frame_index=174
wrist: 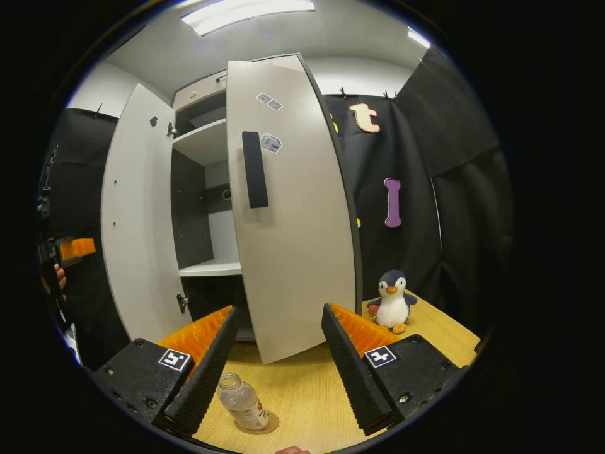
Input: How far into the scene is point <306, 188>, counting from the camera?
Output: Approx. 34.2 cm.
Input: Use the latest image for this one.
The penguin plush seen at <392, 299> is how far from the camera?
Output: Approx. 49.1 cm.
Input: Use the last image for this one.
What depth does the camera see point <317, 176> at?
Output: Approx. 35.8 cm.
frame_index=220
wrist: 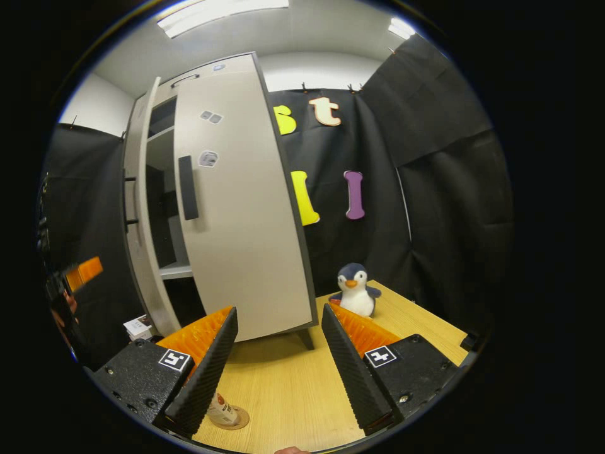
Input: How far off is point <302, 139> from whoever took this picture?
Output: Approx. 89.3 cm.
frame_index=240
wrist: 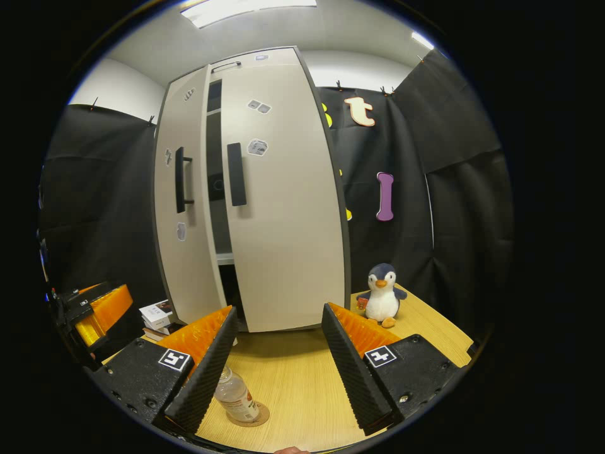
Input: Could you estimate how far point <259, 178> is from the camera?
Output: Approx. 38.2 cm.
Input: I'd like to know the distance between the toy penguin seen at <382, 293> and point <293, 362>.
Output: Approx. 35.1 cm.
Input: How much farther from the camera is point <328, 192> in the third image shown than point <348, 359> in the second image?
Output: 33.2 cm.
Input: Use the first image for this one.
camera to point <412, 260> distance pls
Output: Approx. 89.6 cm.
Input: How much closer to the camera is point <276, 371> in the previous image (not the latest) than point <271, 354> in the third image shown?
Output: 7.3 cm.
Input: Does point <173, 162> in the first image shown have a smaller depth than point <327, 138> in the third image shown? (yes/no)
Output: No.
